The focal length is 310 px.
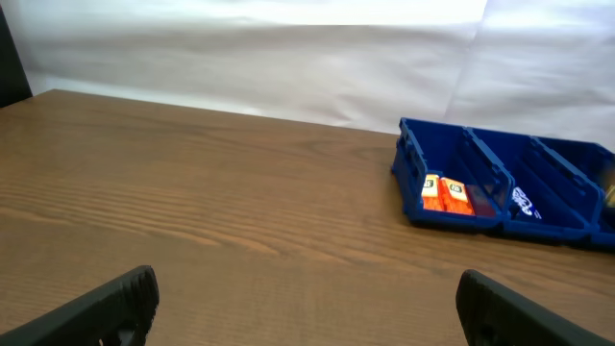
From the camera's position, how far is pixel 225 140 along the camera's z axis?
1.729ft

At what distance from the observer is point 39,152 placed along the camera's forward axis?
0.441m

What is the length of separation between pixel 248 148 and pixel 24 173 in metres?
0.296

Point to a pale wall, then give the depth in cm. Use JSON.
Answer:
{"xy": [287, 58], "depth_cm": 56.3}

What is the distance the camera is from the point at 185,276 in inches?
11.49

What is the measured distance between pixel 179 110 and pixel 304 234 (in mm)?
404

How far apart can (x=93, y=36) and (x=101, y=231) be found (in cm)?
44.8

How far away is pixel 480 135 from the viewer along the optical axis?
18.35 inches

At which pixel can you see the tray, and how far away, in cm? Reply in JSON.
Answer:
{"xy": [461, 220], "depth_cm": 36.6}

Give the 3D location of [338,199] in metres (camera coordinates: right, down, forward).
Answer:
(0.051, 0.034, 0.419)

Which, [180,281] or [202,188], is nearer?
[180,281]

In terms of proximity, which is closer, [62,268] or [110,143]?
[62,268]

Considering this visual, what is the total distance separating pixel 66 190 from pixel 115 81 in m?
0.337

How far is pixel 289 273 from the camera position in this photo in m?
0.307

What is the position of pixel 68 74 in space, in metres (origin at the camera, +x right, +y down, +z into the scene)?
(-0.473, -0.203, 0.629)

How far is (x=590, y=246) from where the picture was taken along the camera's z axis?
0.381 metres

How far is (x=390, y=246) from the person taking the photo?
353mm

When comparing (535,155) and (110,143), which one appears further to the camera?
(110,143)

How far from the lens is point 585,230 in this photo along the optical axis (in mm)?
356
